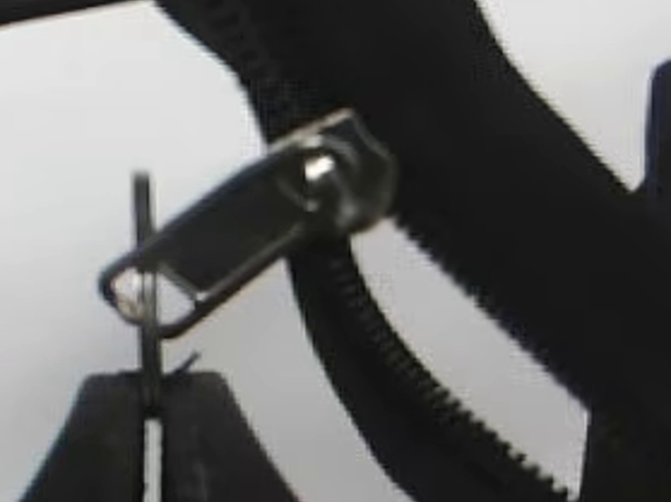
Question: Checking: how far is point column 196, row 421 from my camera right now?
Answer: 105 millimeters or so.

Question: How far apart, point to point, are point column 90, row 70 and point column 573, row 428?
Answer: About 197 millimeters.

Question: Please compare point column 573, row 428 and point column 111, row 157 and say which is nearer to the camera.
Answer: point column 573, row 428

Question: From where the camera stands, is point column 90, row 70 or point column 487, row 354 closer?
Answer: Point column 487, row 354, it seems.

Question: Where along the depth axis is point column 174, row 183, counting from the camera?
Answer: It's roughly 368 millimeters from the lens.

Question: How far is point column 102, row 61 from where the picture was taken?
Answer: That's 402 millimeters.

